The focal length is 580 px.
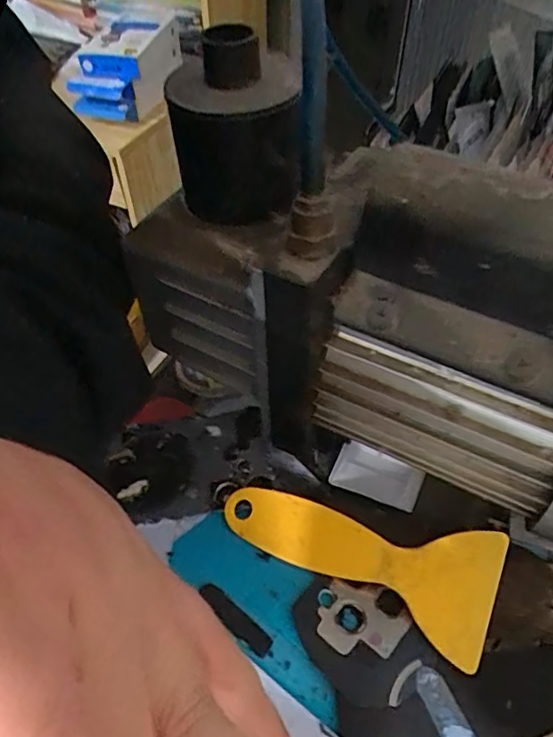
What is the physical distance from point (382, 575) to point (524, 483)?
0.08 m

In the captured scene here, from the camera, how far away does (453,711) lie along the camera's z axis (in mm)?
238

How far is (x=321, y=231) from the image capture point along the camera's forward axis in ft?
0.71

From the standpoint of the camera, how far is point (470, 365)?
21.7 cm

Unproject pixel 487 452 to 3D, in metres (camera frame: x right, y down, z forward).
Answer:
(0.084, 0.034, 0.232)

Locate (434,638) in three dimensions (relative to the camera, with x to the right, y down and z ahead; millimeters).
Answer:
(69, 117, 252)

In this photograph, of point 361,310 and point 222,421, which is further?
point 222,421

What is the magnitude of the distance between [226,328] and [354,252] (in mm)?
71

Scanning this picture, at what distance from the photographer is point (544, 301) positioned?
8.00 inches

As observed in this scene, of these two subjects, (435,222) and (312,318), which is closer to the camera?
(435,222)

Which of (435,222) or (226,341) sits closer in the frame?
(435,222)

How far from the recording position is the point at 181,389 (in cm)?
37.1

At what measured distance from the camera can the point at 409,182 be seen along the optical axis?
0.21 meters

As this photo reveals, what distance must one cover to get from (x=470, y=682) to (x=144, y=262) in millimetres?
232

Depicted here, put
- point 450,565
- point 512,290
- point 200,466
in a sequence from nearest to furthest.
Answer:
1. point 512,290
2. point 450,565
3. point 200,466

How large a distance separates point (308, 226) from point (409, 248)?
0.04 m

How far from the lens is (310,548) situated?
281 mm

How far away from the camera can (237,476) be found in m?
0.32

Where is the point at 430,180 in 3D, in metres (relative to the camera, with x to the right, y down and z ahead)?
(0.055, -0.067, 0.206)

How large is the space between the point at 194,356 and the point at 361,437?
3.74 inches

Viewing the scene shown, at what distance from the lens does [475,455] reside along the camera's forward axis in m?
0.24

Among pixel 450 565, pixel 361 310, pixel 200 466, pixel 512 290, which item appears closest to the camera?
pixel 512 290

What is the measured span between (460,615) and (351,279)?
15.2cm
